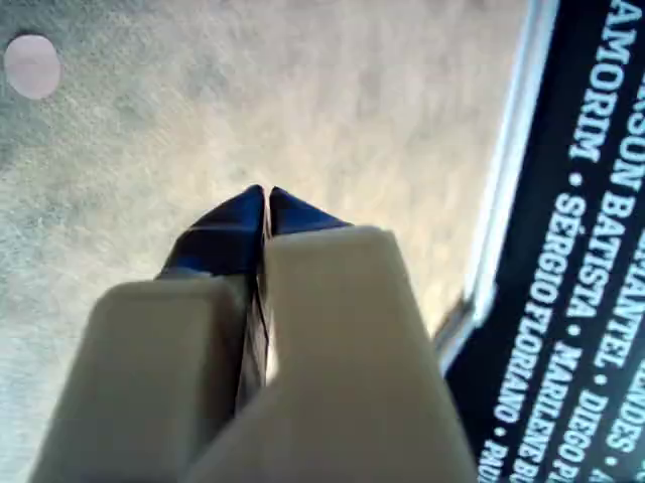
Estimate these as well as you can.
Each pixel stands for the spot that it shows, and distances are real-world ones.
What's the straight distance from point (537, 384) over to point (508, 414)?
Approx. 2.8 in.
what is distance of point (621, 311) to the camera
Approx. 22.5 in.
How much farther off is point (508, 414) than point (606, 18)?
Approx. 9.2 in.
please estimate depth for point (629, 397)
Approx. 23.8 in.
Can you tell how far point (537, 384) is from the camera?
Approx. 26.2 in.
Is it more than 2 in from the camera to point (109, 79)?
Yes.
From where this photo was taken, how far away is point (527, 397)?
Approx. 26.8 in.
